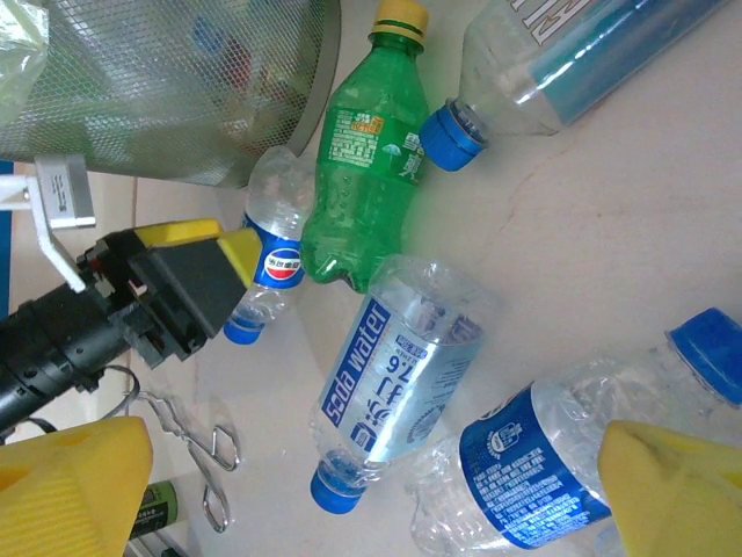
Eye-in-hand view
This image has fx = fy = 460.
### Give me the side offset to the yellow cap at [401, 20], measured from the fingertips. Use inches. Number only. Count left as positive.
-0.6

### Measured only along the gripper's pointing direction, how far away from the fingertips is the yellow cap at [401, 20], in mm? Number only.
212

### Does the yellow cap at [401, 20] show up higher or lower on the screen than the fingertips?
higher

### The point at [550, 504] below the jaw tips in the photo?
yes

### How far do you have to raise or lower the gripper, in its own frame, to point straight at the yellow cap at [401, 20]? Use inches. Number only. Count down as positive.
-3.4

